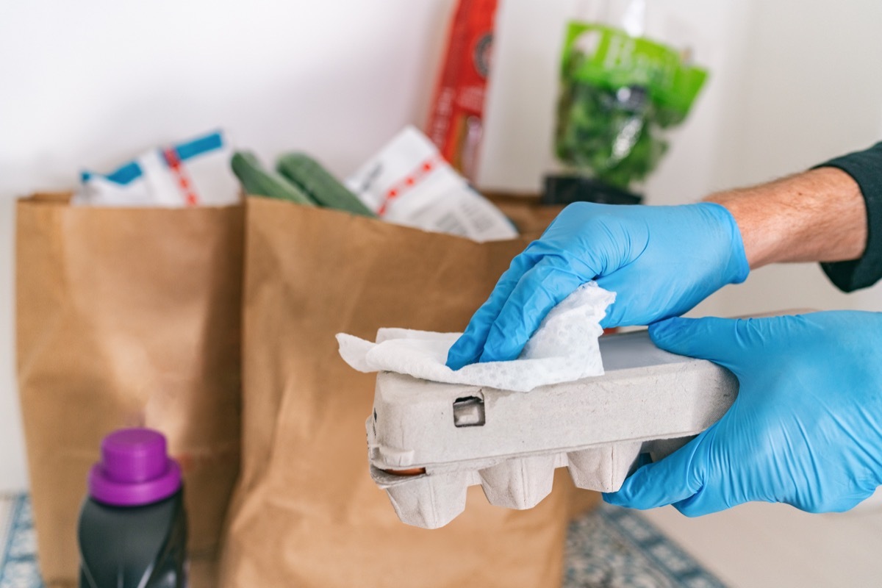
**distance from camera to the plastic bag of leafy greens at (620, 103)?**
102.0 cm

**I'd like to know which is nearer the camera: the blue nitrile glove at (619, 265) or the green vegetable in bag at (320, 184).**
the blue nitrile glove

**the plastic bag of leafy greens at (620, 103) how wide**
14.2 cm

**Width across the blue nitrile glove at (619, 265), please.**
8.2 cm

